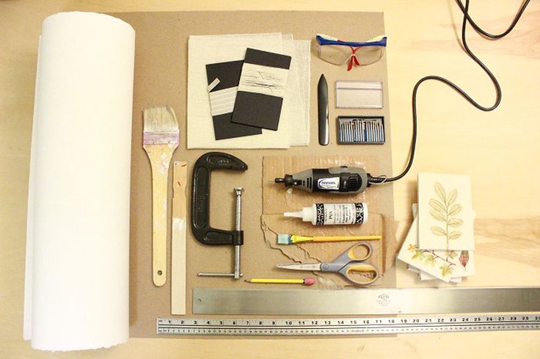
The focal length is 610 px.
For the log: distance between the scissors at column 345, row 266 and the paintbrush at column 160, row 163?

40.4cm

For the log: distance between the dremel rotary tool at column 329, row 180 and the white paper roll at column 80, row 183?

44.3cm

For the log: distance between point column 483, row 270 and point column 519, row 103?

34.3cm

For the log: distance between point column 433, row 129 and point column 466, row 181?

12.3cm

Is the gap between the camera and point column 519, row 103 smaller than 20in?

nope

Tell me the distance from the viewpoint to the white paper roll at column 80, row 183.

103.7cm

